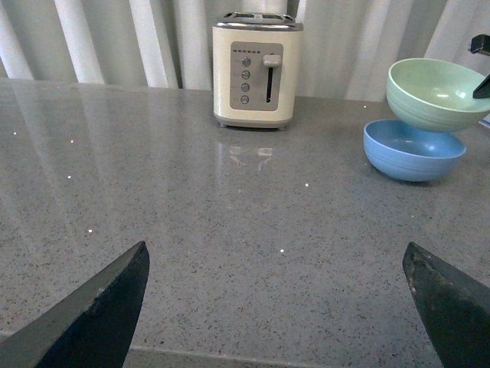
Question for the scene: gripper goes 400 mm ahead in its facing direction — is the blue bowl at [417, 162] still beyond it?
No
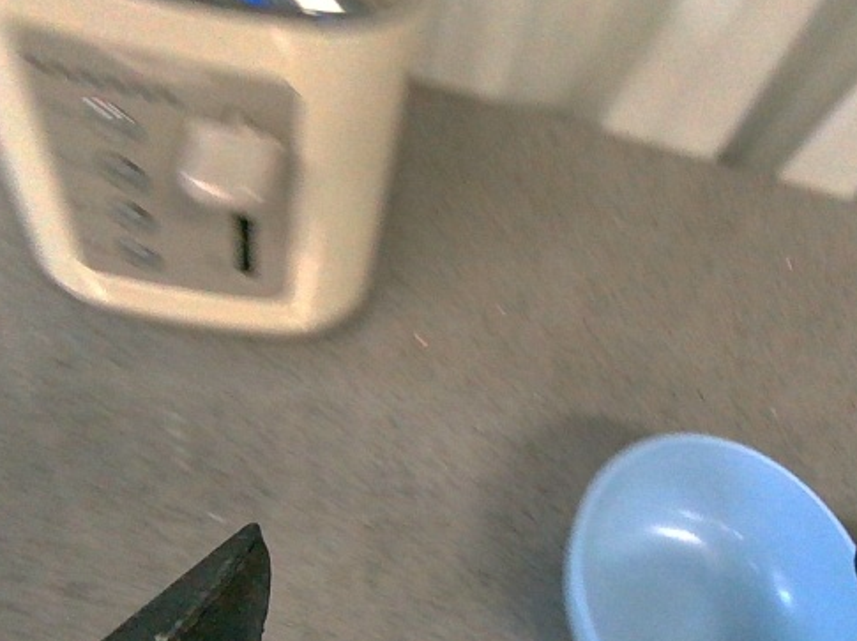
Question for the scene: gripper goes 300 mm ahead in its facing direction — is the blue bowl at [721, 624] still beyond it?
No
